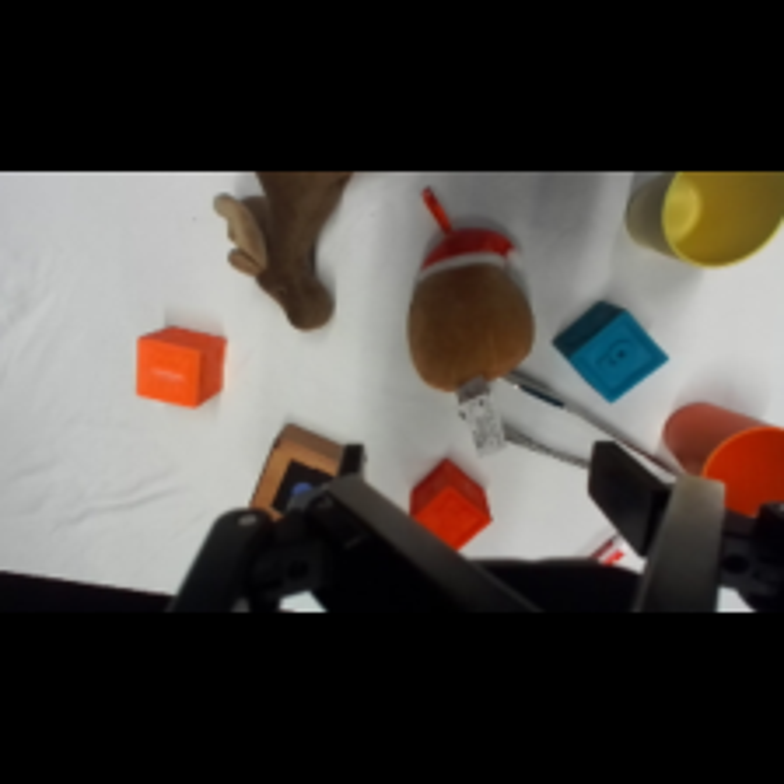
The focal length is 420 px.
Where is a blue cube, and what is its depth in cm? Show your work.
Location: (607, 348)
Endpoints: (582, 376), (636, 327)
Size in pixels = sqrt((636 - 582)^2 + (376 - 327)^2) = 73 px
Physical size: about 5.5 cm
Depth = focal length * physical size / size in pixels = 420 * 5.5 / 73 = 31.6 cm
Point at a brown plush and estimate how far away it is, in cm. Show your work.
Location: (467, 323)
Endpoints: (411, 341), (530, 308)
Size in pixels = sqrt((530 - 411)^2 + (341 - 308)^2) = 123 px
Physical size: about 9.3 cm
Depth = focal length * physical size / size in pixels = 420 * 9.3 / 123 = 31.8 cm
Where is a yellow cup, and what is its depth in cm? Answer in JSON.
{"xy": [705, 218], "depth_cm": 33.6}
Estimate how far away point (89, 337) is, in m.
0.411
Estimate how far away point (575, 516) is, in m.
0.440
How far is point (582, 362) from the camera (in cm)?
34.2
